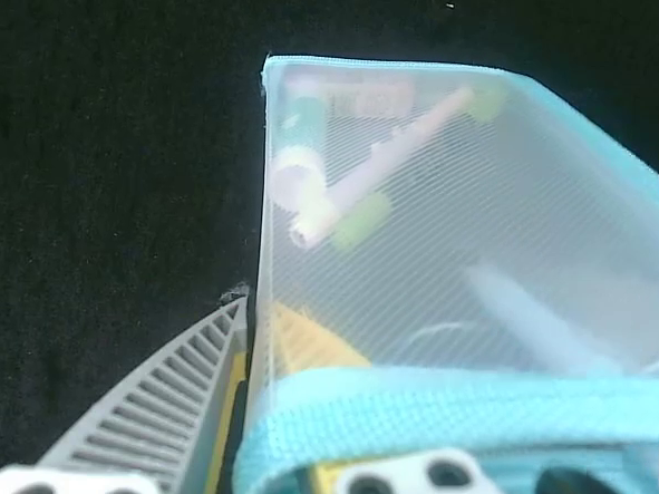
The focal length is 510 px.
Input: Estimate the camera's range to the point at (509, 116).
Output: 26.4cm
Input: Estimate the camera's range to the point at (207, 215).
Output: 25.9cm
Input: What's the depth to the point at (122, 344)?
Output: 26.0cm
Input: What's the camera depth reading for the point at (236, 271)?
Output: 26.4cm
